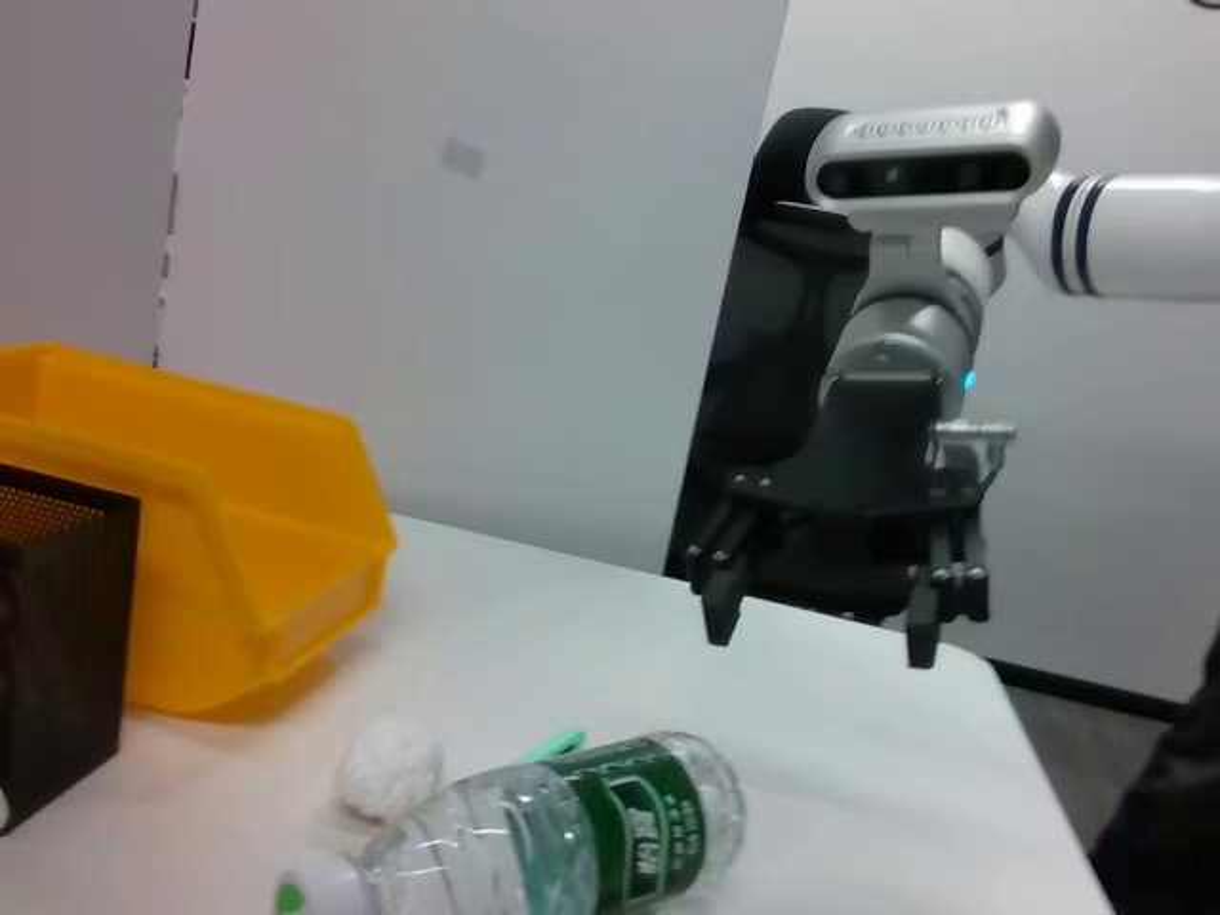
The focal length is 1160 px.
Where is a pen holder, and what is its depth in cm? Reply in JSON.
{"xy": [58, 631], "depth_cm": 41.6}
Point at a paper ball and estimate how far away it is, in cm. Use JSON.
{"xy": [386, 769], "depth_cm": 45.7}
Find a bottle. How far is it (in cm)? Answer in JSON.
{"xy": [574, 830], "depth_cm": 39.0}
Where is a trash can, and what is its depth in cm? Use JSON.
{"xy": [193, 536], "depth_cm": 47.8}
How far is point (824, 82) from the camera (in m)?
2.476
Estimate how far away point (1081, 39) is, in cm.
243.7
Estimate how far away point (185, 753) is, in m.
0.487
